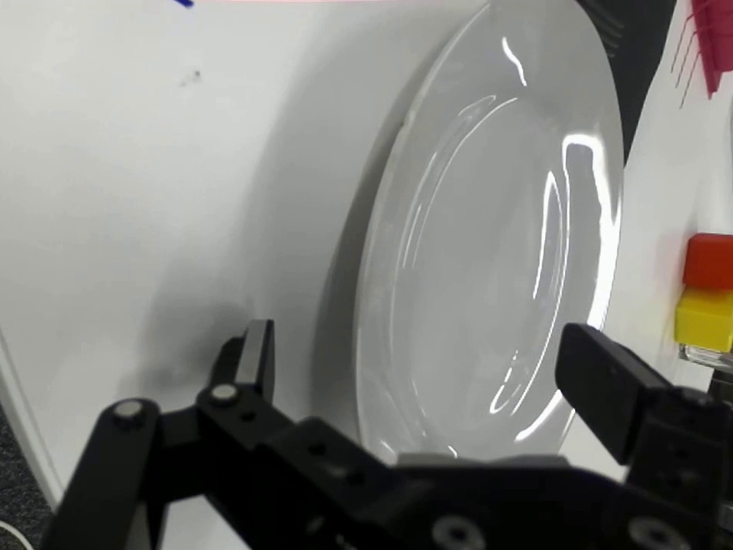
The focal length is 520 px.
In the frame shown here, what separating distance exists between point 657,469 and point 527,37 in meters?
0.181

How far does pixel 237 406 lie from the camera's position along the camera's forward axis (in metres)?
0.106

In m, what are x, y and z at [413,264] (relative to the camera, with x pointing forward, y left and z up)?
(0.201, -0.017, 0.004)

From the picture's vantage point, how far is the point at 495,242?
250 mm

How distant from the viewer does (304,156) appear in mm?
159

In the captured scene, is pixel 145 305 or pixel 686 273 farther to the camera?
pixel 686 273

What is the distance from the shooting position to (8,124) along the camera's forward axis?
0.098m

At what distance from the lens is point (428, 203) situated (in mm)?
202

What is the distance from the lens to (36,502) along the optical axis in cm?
80.2

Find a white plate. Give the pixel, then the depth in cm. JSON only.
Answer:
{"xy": [479, 283], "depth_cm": 24.5}

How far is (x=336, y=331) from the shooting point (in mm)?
184

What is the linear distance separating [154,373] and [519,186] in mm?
191

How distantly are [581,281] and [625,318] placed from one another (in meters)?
0.171

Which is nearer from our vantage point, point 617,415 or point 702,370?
point 617,415

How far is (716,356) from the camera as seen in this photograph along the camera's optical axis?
2.147 ft

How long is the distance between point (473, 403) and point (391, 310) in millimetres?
92

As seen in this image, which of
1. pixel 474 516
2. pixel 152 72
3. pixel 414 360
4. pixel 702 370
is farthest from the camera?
pixel 702 370

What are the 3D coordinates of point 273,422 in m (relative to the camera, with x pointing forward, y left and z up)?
(0.101, 0.018, -0.029)
